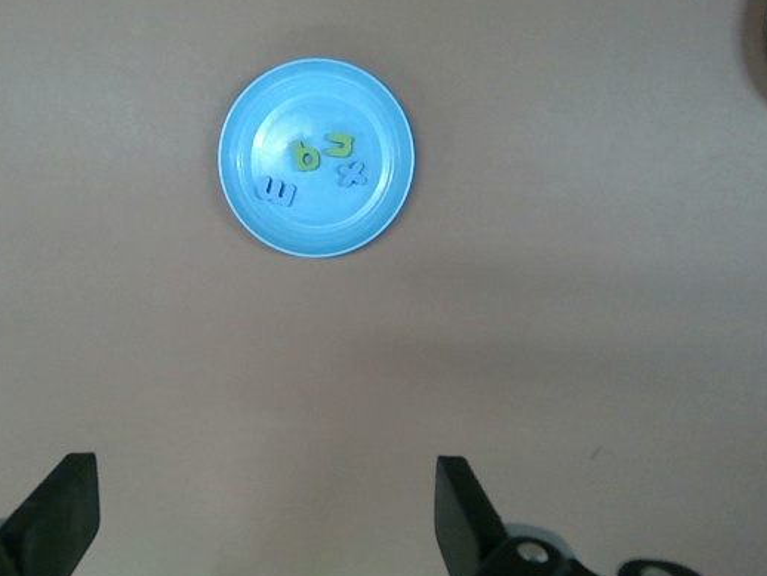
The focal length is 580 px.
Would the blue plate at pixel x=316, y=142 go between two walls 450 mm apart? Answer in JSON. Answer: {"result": true}
